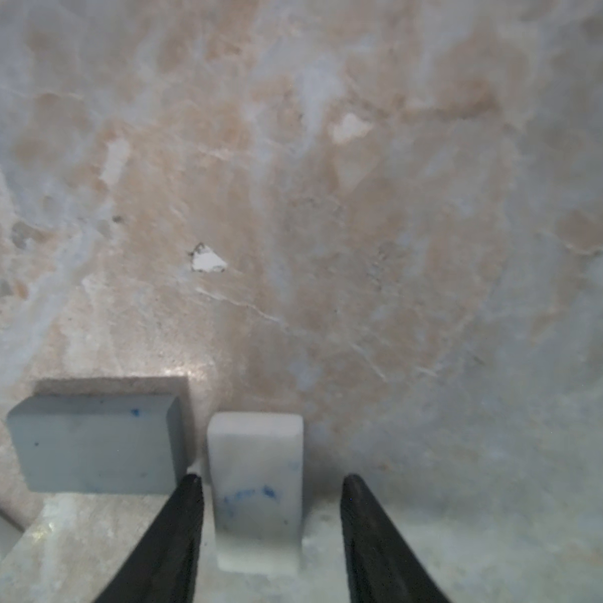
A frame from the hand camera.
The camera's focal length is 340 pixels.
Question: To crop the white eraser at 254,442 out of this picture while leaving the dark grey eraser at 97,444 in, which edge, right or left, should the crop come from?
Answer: right

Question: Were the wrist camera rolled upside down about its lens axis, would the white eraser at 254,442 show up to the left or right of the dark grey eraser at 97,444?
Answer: left

